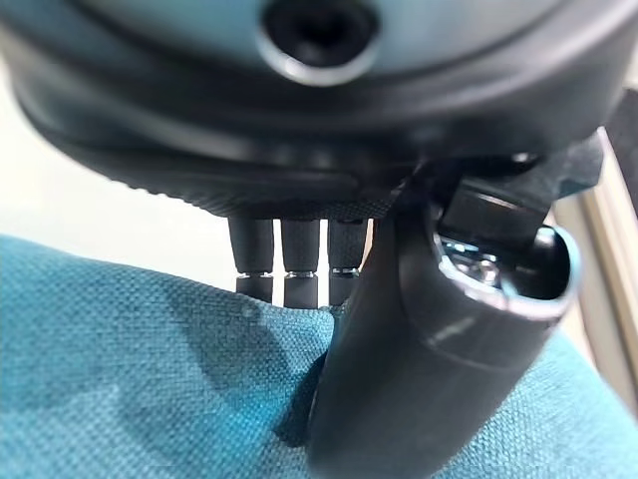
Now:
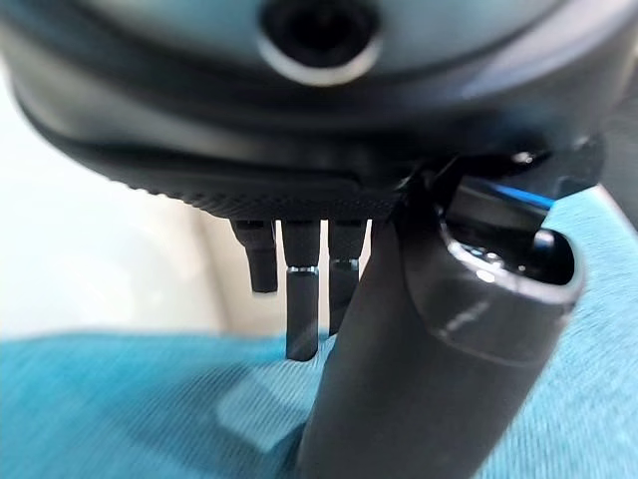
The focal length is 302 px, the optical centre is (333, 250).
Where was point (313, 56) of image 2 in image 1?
on the gripper
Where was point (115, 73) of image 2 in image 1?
on the gripper
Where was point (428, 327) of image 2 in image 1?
on the gripper
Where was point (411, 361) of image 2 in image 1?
on the gripper
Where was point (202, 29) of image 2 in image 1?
on the gripper
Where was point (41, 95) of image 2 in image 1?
on the gripper
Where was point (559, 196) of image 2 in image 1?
on the gripper
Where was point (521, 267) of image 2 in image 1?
on the gripper
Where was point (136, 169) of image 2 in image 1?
on the gripper
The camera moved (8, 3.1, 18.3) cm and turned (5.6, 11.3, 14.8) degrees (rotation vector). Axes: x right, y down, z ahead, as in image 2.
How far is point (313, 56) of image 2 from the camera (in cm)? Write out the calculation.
Same point in image 1: it moves with the camera, so can't triangulate
Estimated depth ≈ 4.5 cm
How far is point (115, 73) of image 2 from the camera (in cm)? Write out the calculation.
Same point in image 1: it moves with the camera, so can't triangulate
Estimated depth ≈ 4.5 cm
